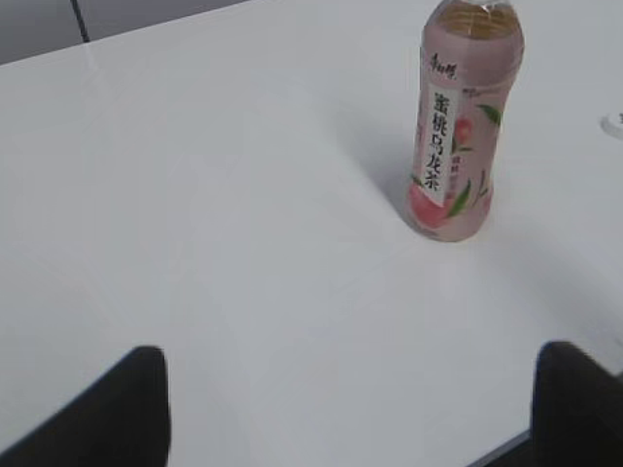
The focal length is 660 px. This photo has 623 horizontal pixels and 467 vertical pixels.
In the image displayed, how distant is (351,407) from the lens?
39.9 centimetres

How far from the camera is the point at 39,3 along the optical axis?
743 mm

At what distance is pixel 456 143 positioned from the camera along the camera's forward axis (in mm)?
420

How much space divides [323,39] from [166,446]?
24.28 inches

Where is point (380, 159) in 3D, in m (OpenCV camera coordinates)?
(0.058, -0.062, 0.551)

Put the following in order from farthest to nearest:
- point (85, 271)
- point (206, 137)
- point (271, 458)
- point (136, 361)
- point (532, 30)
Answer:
point (532, 30)
point (206, 137)
point (85, 271)
point (271, 458)
point (136, 361)

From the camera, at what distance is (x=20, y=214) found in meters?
0.525

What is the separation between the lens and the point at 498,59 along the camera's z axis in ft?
1.235

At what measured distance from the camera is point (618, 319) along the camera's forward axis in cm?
43.1

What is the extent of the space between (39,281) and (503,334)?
0.320 metres

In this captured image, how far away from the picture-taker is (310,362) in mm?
421

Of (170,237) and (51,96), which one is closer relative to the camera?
(170,237)

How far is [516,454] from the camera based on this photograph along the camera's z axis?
0.382 meters

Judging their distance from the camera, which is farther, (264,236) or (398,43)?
(398,43)

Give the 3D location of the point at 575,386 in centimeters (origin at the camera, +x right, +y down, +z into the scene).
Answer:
(4.0, 2.3, 10.1)

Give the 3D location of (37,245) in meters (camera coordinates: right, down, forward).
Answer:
(-0.202, 0.008, 0.502)

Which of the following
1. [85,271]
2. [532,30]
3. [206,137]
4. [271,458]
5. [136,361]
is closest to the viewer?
[136,361]

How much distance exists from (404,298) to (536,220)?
5.00 inches

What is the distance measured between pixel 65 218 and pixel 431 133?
0.288 metres

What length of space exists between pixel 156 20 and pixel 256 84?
0.253m

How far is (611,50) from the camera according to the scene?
64.8 centimetres

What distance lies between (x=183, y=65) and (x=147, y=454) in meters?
0.598
